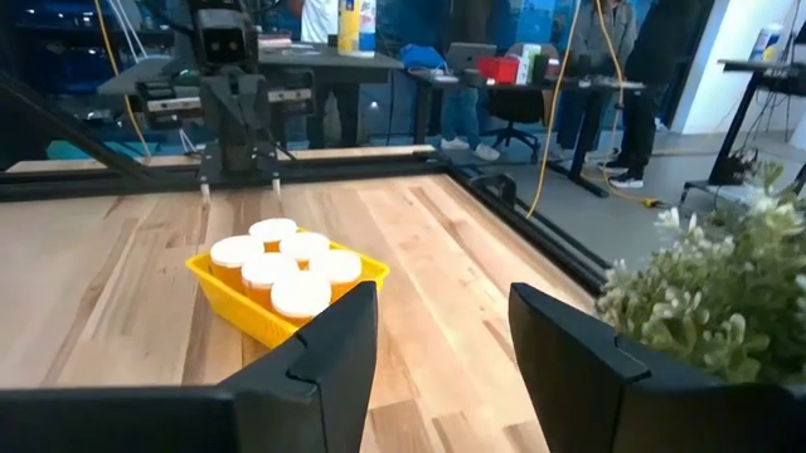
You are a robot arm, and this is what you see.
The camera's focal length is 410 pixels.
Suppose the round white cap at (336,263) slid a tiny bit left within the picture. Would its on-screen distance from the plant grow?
Yes
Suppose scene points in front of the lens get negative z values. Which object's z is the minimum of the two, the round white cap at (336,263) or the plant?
The round white cap
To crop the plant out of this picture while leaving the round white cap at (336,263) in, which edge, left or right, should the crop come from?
Right
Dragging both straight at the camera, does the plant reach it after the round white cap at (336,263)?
No
